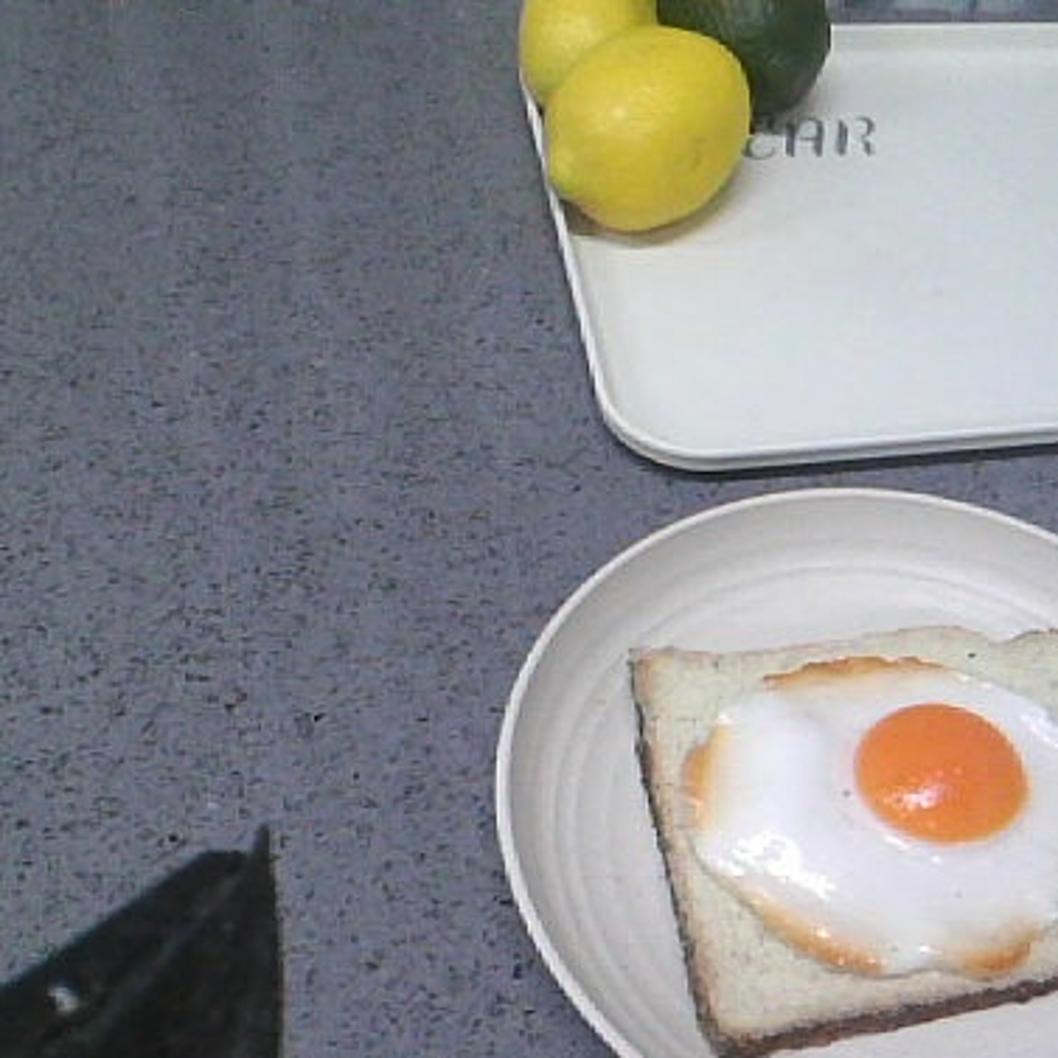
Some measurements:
Is the breadth of the egg smaller than 6cm? (Y/N)
Answer: N.
What depth would a depth sensor at the camera report for the egg?
Answer: ~32.5cm.
What is the depth value of the bread?
Answer: ~30.0cm.
